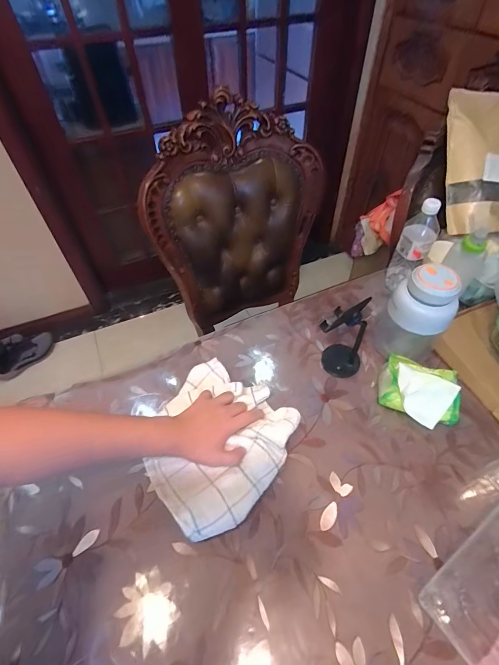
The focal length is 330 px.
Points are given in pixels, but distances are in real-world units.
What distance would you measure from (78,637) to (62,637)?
0.83 inches

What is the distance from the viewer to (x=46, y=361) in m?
1.717

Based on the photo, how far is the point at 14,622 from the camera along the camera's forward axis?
0.447m

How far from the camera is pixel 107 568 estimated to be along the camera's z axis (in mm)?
485

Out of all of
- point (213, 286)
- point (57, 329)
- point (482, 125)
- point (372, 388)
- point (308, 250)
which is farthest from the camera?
point (308, 250)

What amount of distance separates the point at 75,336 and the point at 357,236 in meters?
1.544

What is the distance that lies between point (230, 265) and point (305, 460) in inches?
25.10

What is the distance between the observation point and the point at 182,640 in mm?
435

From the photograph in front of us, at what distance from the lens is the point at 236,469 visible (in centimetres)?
55.3

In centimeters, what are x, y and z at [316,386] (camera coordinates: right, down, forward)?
(13.4, 10.9, 66.8)

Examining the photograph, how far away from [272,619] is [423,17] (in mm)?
1867

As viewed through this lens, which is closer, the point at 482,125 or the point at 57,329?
the point at 482,125

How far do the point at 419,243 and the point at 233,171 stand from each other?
50.3 cm

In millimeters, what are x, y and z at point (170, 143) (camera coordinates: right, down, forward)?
(-184, -439, 776)

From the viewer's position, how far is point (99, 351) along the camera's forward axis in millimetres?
1817

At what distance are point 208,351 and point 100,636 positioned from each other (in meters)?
0.478

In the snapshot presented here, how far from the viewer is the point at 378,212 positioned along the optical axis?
4.718 ft

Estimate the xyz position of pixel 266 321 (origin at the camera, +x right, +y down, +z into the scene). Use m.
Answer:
(0.041, -0.027, 0.786)

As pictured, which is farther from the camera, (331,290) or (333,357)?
(331,290)

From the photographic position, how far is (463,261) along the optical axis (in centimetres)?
65.7

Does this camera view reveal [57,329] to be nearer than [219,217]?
No

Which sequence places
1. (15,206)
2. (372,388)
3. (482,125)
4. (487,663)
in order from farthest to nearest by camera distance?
(15,206), (482,125), (372,388), (487,663)

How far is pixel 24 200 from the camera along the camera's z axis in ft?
4.663
